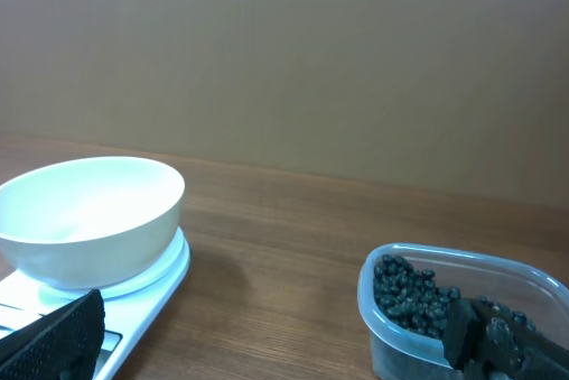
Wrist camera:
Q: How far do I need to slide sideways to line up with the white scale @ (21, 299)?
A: 0.23 m to the left
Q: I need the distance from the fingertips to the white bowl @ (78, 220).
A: ~0.37 m
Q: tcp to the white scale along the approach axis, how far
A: ~0.17 m
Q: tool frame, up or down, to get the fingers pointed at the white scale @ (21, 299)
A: down
